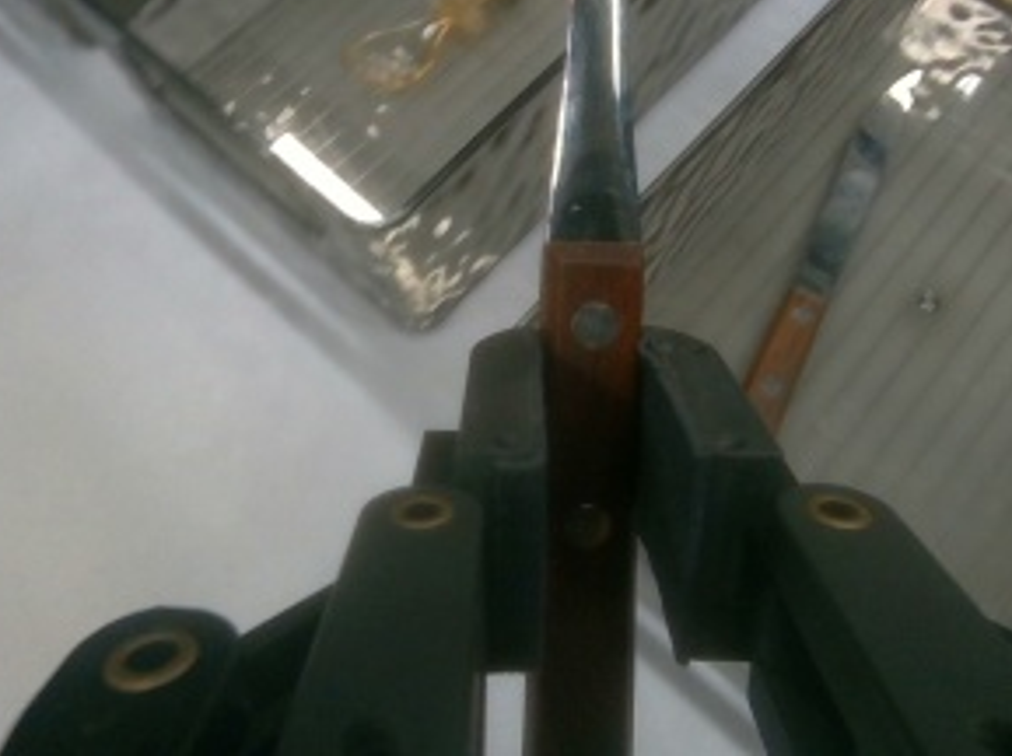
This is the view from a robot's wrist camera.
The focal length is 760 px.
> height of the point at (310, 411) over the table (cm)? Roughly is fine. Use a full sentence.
The point at (310, 411) is 0 centimeters above the table.
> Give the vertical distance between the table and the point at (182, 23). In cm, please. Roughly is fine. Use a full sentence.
The point at (182, 23) is 2 centimeters above the table.
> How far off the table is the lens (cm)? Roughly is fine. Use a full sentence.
The lens's height over the table is 24 centimeters.
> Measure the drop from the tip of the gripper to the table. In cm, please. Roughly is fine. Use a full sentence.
The tool tip's height over the table is 13 centimeters.
